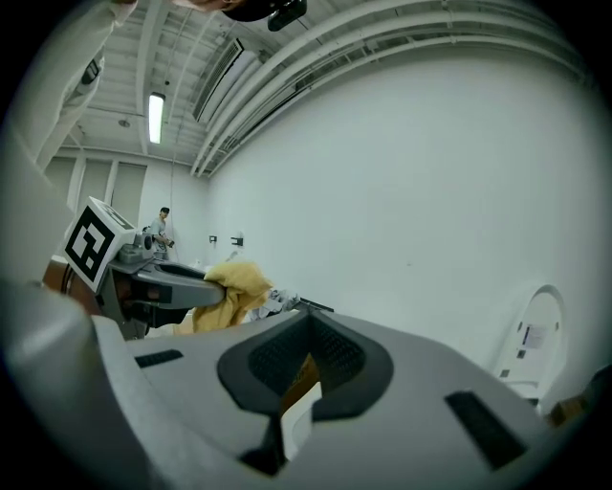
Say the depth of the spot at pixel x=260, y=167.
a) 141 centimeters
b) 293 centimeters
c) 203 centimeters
a
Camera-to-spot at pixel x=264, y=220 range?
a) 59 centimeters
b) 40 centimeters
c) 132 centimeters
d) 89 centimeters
c
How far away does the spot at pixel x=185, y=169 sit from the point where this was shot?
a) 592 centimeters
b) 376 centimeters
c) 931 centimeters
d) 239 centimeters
d
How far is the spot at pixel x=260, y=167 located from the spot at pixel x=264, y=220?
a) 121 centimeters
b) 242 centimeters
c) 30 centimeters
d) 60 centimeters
d
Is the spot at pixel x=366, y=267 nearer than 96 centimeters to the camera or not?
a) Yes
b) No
a
